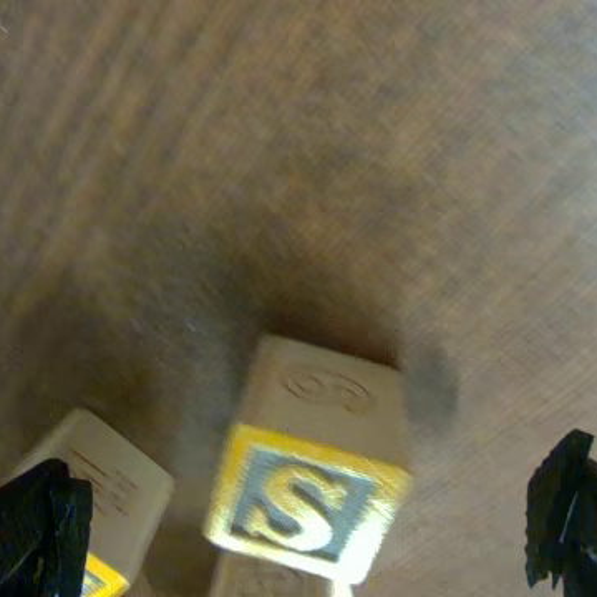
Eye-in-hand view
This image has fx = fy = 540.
Question: Set the gripper width for the yellow-faced cube at pixel (x=312, y=481): how wide is it, in cm? Just the number.
Answer: 3.1

